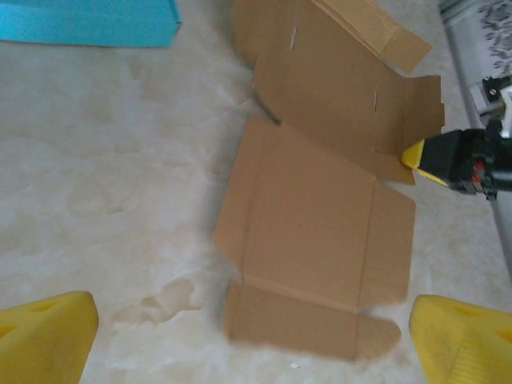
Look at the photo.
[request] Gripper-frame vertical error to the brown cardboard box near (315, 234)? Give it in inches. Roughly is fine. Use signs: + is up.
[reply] -4
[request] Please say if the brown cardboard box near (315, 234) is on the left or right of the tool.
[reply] right
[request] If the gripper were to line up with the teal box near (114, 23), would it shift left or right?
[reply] left
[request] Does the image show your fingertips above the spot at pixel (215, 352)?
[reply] yes
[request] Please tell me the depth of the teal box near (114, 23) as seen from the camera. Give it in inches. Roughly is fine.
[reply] 9
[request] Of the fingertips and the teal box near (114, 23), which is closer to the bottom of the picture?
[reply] the fingertips
